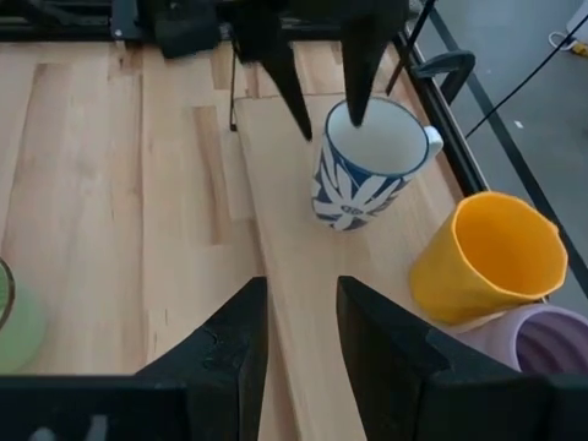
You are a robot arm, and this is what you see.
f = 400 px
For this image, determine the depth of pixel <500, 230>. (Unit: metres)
Around 0.34m.
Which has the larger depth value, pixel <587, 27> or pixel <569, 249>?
Pixel <587, 27>.
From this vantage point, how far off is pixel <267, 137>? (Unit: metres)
Around 0.45m.
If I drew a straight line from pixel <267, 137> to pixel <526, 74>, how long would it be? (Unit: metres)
Around 2.15m.
